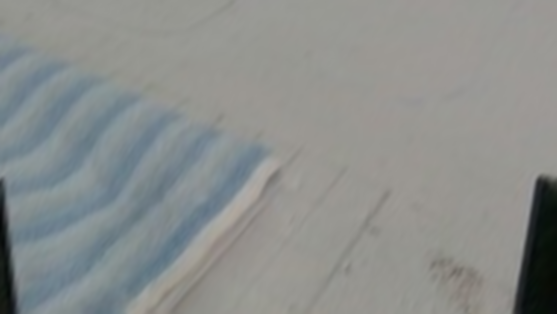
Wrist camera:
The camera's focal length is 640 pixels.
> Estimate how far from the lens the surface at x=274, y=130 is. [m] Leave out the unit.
0.28
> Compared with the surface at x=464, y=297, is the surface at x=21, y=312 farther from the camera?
No
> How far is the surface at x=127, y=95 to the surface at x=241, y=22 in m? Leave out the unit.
0.12
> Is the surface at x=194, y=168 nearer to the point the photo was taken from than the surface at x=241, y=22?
Yes
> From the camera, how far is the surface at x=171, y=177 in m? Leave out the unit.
0.22
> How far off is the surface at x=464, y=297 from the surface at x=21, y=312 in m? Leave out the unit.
0.14
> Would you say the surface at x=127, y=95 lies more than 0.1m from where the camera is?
Yes
